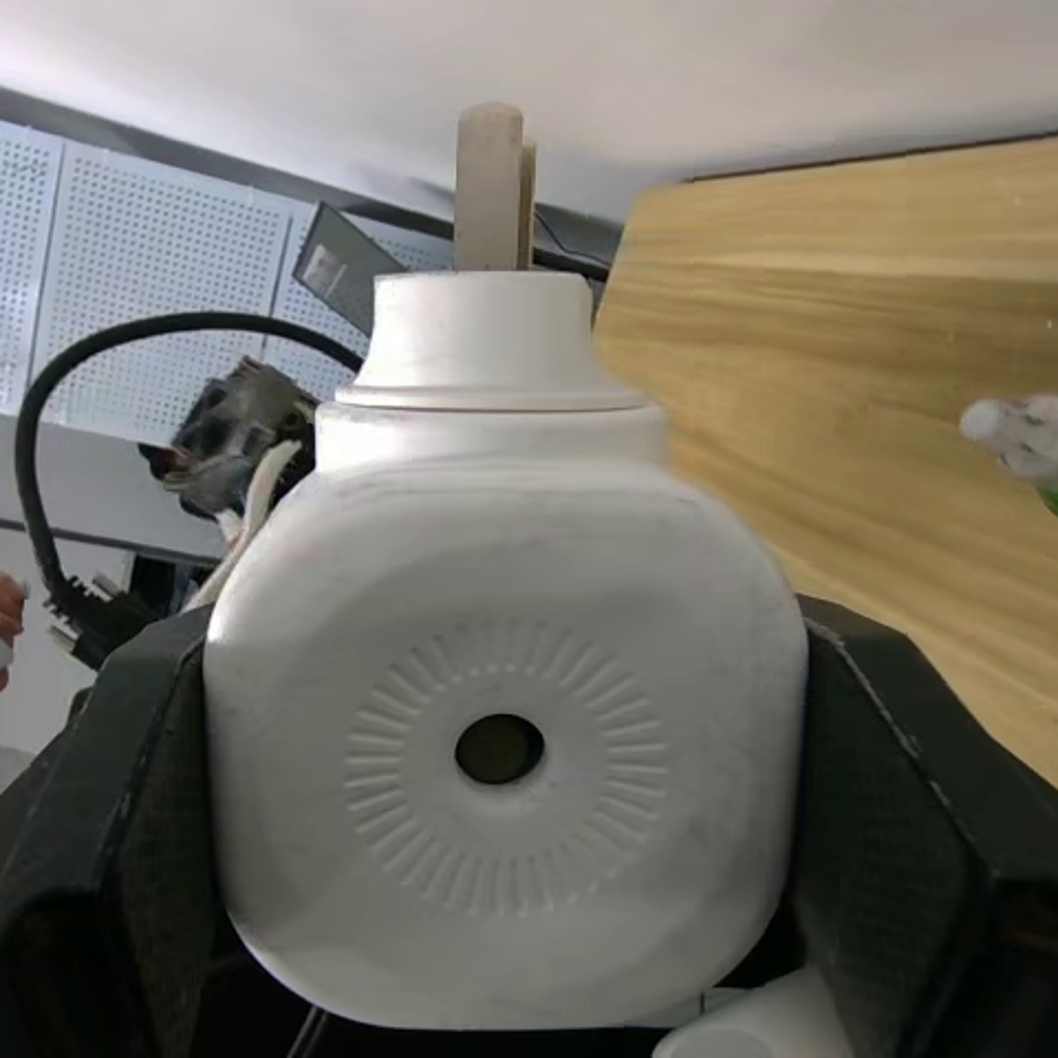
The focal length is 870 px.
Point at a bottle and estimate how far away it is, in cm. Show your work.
Location: (503, 666)
Opposite edges: (206, 650), (805, 650)
Size in pixels = 805 - 206 = 599 px
Real size: about 5.4 cm
Depth = focal length * real size / size in pixels = 870 * 5.4 / 599 = 7.8 cm
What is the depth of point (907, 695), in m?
0.068
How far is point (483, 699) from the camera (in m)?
0.077
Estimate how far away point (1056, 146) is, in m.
0.349
